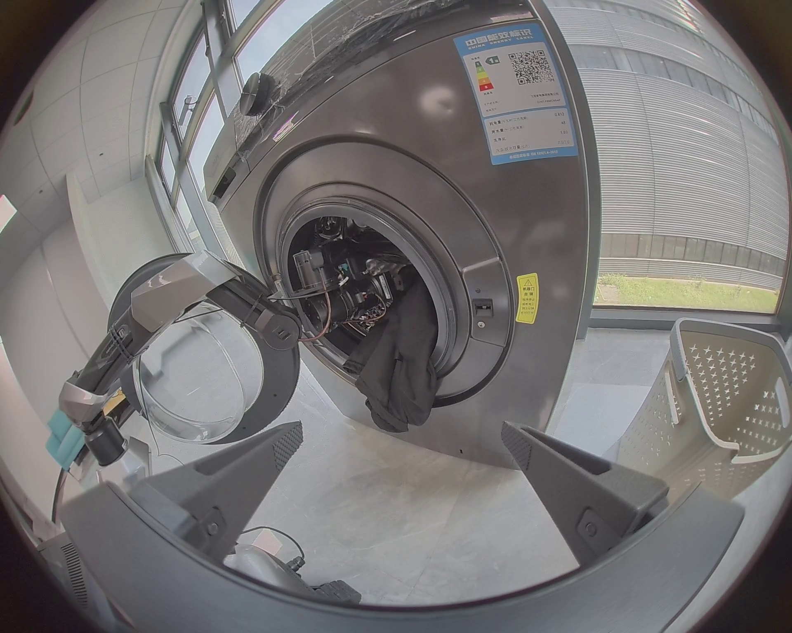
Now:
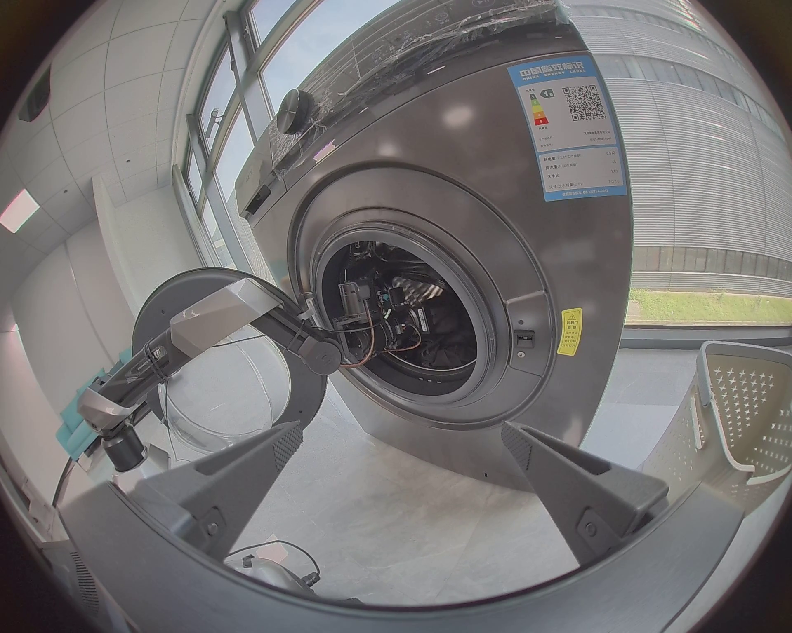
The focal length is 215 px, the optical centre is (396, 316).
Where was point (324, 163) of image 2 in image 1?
[283, 142]
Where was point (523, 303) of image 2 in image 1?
[479, 271]
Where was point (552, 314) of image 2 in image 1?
[508, 281]
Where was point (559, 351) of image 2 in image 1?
[518, 319]
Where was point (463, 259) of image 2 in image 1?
[417, 229]
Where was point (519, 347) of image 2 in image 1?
[479, 317]
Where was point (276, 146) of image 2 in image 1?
[240, 128]
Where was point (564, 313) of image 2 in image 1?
[520, 279]
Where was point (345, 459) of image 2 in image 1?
[325, 443]
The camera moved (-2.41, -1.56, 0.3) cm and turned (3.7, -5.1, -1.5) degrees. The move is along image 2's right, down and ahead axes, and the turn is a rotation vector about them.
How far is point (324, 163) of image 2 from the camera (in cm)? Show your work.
In image 1: (283, 142)
Lens distortion: too large to triangulate
Depth ≈ 20.8 cm
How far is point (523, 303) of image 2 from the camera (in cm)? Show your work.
In image 1: (479, 271)
Lens distortion: too large to triangulate
Depth ≈ 18.7 cm
